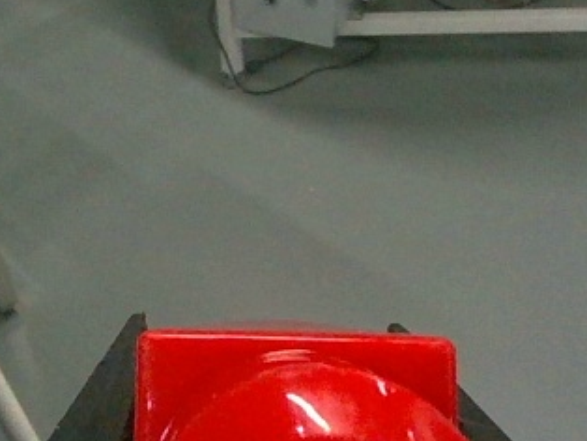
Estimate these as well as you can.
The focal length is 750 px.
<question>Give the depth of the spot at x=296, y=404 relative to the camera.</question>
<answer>6.7 centimetres.</answer>
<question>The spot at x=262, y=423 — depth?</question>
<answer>6.6 centimetres.</answer>
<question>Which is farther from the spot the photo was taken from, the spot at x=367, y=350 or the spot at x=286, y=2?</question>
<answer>The spot at x=286, y=2.</answer>
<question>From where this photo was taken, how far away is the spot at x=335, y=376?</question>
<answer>7.0 centimetres.</answer>
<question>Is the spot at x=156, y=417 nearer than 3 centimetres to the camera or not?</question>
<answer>No.</answer>
